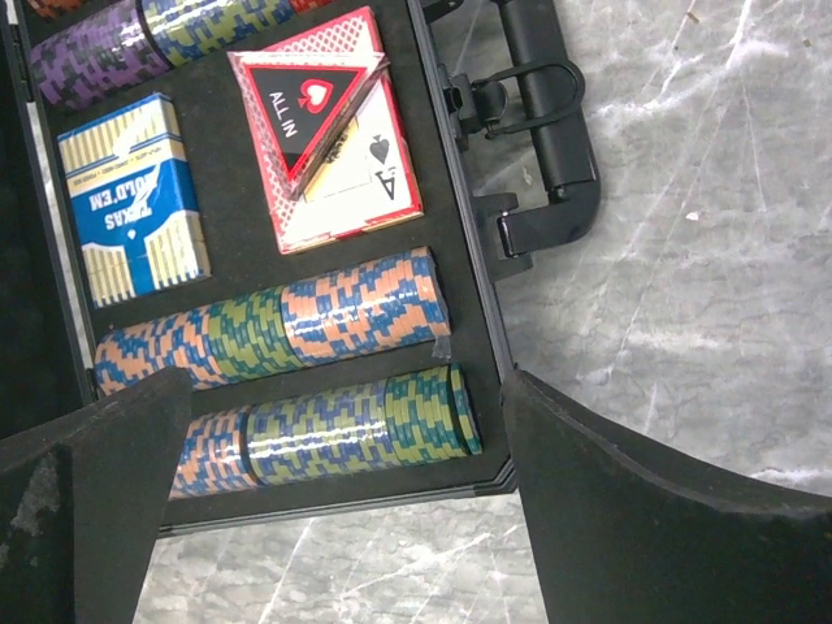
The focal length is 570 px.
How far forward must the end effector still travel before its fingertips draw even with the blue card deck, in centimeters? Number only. 13.5
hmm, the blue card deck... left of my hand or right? left
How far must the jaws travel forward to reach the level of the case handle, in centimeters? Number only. 15.5
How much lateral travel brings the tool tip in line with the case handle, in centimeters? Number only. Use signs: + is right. +8.7
